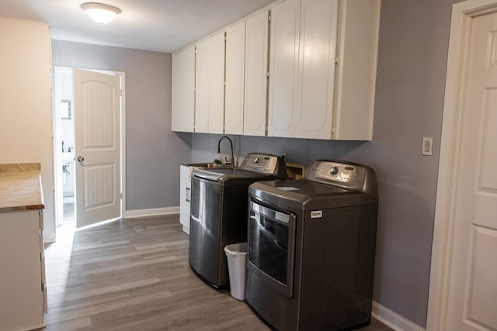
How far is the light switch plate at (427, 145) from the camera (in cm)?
219.7
